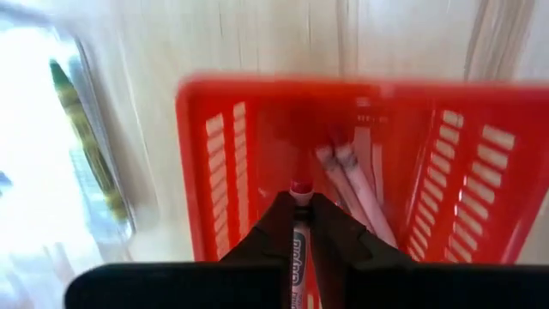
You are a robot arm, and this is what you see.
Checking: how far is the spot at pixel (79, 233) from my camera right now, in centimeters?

Maybe 18.6 cm.

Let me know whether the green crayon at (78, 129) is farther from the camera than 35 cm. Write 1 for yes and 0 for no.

0

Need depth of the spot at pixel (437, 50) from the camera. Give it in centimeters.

12.2 cm from the camera.

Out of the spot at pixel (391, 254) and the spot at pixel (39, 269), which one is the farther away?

The spot at pixel (39, 269) lies farther out.

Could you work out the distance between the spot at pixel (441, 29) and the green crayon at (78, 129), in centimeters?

The distance is about 18.5 cm.

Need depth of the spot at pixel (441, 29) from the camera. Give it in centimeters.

I'd estimate 11.9 cm.

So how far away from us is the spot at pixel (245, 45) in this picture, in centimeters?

I'd say 13.0 cm.

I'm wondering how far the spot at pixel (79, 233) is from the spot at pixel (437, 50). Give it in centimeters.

Just about 23.6 cm.

